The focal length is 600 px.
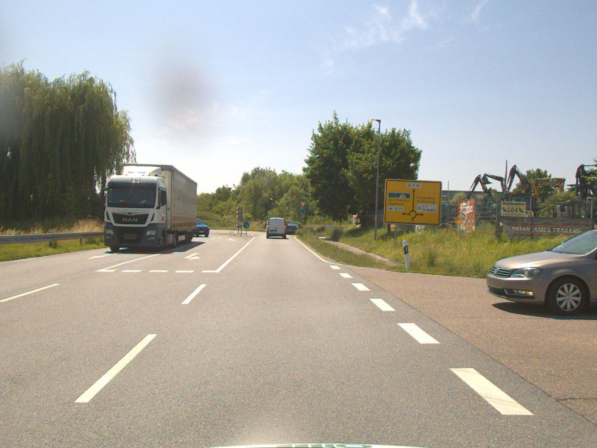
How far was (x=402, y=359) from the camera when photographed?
680 centimetres

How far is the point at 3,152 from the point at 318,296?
157 feet

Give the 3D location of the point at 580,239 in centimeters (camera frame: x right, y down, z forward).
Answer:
(532, 28, 1144)

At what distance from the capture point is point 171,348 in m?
7.14

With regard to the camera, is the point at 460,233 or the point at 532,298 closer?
the point at 532,298

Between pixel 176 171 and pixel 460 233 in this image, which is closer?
pixel 460 233

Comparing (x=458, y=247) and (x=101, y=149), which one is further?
(x=101, y=149)

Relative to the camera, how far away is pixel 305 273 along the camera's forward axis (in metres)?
17.4

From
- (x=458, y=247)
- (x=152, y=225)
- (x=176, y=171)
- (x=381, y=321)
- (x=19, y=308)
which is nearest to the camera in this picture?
(x=381, y=321)

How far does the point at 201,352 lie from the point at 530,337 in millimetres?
4322

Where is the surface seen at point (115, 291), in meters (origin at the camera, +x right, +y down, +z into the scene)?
(-3.79, 1.33, 12.42)

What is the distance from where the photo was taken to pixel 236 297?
11.8 metres

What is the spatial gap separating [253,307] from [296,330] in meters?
2.25

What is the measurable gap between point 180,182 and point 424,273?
18235 mm

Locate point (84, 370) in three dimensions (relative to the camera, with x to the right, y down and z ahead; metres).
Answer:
(-2.16, 1.42, 6.09)

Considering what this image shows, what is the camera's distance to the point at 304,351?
23.2 feet

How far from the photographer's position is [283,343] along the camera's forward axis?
7.46 m

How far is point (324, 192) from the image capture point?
2253 inches

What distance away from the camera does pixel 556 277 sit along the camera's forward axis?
994cm

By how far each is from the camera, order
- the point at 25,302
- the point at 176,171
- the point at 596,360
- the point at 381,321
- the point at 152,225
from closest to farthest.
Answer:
the point at 596,360, the point at 381,321, the point at 25,302, the point at 152,225, the point at 176,171

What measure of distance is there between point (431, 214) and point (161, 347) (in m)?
28.6

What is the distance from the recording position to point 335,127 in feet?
193

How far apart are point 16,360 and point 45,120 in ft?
152
